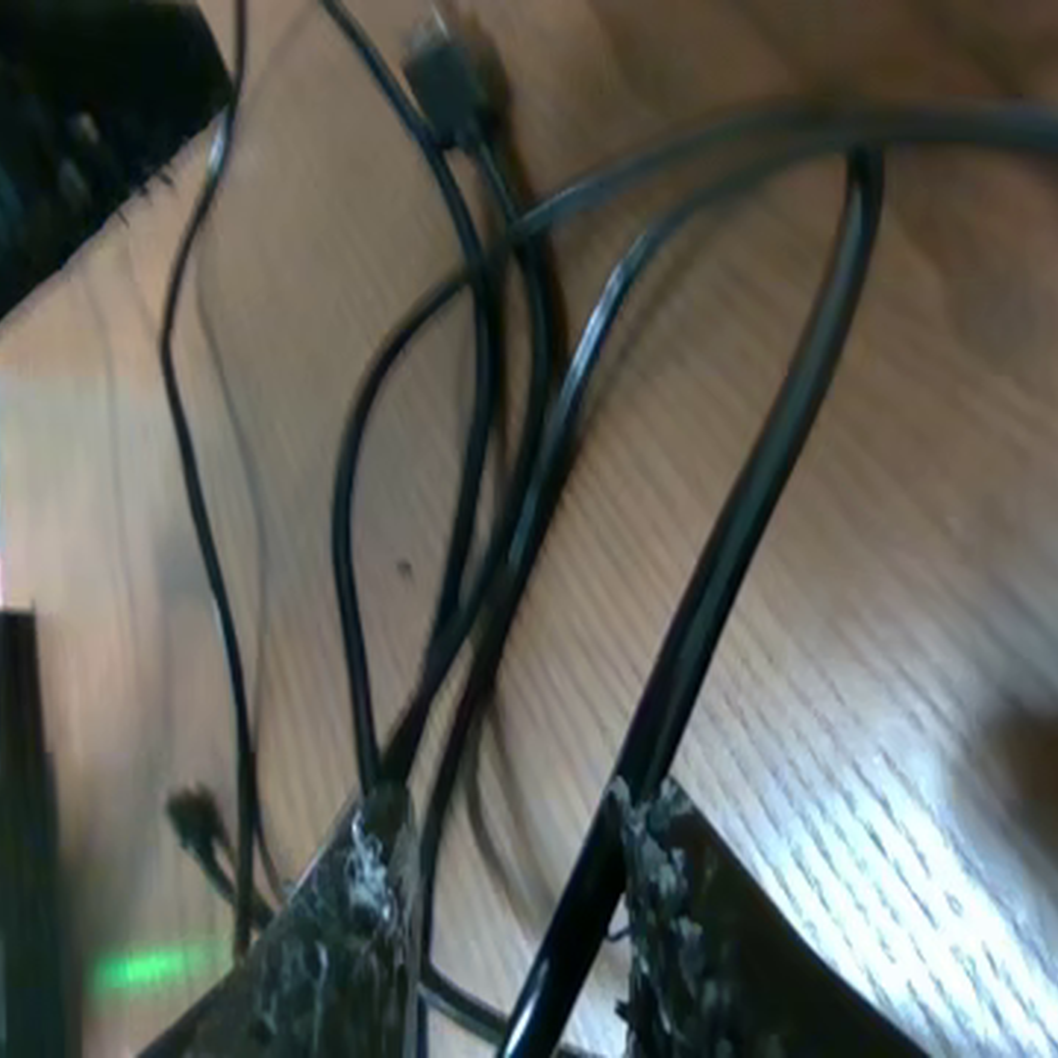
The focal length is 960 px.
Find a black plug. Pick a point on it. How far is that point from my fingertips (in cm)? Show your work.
Where the fingertips would meet: at (494, 875), depth ~ 9.5 cm
Black plug: at (451, 69), depth ~ 21.6 cm
Forward = object depth - fingertip depth = 21.6 - 9.5 = 12.1 cm
Right of the fingertips ~ -1.0 cm
Down from the fingertips ~ -13.9 cm
Total distance = sqrt(forward**2 + right**2 + down**2) = sqrt(12.1**2 + (-1.0)**2 + (-13.9)**2) = 18.5 cm
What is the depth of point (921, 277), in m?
0.122
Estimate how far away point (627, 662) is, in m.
0.154
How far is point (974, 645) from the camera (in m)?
0.110
